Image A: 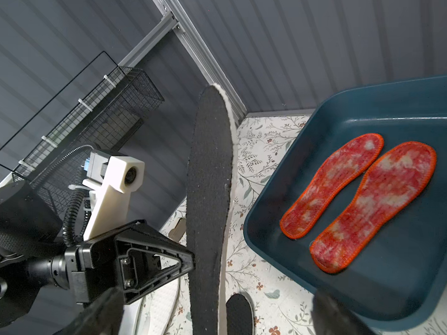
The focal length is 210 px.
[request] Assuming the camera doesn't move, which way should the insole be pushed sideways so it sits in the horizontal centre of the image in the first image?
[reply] Left.
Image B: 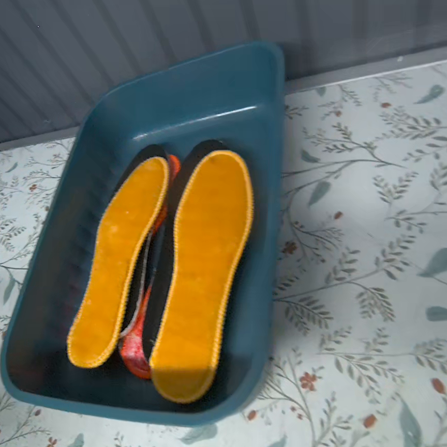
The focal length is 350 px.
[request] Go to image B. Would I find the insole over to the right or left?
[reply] Left.
